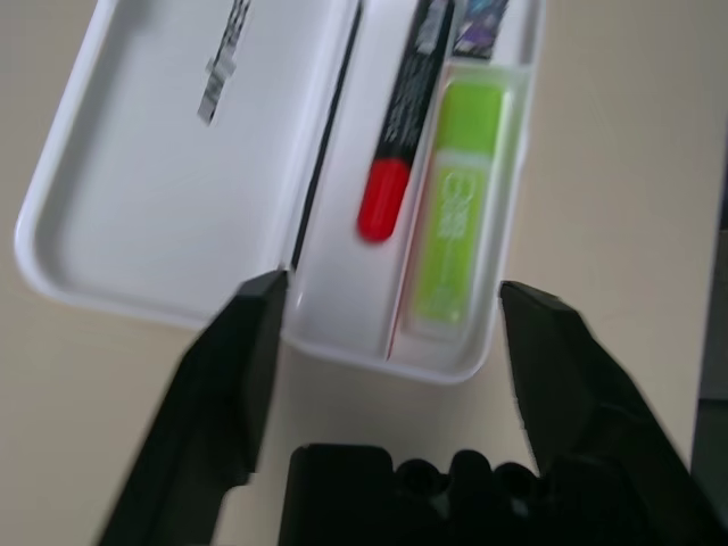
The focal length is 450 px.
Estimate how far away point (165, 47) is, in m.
0.15
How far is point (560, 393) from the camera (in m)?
0.09
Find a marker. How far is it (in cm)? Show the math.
Position in the image: (423, 57)
Endpoints: (386, 114), (423, 124)
Apparent size = √((423 - 386)² + (124 - 114)²) = 38 px
Physical size ≈ 1.7 cm
Distance = focal length · physical size / apparent size = 450 · 1.7 / 38 = 20.1 cm
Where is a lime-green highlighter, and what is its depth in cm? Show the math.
Position in the image: (469, 122)
Endpoints: (431, 334), (477, 80)
Apparent size = √((477 - 431)² + (334 - 80)²) = 258 px
Physical size ≈ 11.3 cm
Distance = focal length · physical size / apparent size = 450 · 11.3 / 258 = 19.7 cm
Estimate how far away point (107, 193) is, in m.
0.14
